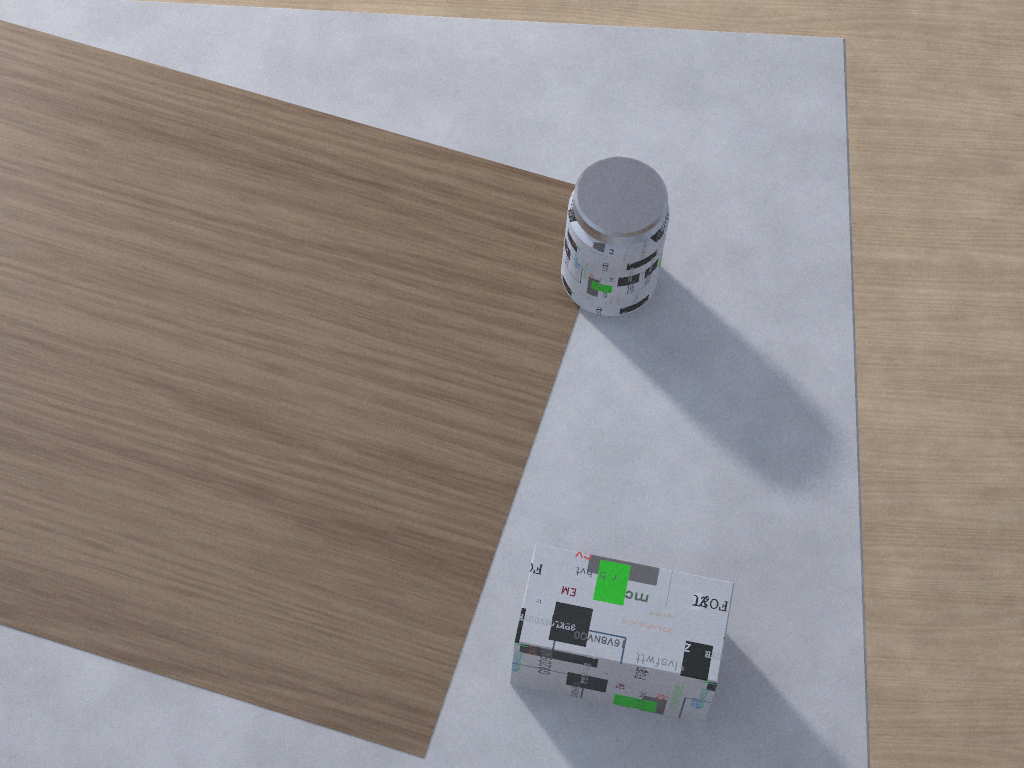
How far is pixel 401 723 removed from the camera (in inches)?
56.23

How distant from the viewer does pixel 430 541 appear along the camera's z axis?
1484 millimetres

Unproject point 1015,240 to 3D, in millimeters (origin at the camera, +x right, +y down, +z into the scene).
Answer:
(519, -148, 2404)

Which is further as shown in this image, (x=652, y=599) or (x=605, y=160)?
(x=605, y=160)

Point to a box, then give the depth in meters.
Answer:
[621,633], 1.383 meters

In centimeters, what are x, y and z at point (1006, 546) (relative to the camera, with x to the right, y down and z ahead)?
(47.7, 15.7, 224.6)

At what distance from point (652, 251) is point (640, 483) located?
15.0 cm

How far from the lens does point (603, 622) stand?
138.5 cm

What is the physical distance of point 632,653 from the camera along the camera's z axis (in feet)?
4.52

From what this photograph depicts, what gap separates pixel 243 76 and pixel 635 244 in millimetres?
336

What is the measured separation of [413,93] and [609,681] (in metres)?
0.47

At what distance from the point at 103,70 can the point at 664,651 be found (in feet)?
1.95

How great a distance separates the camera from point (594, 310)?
1.55 metres

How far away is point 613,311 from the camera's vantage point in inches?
61.09

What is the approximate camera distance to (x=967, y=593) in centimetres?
222.2

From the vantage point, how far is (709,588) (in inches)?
55.03

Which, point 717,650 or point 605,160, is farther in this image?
point 605,160

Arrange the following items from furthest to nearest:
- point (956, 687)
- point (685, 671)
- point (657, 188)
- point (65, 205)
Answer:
point (956, 687)
point (65, 205)
point (657, 188)
point (685, 671)
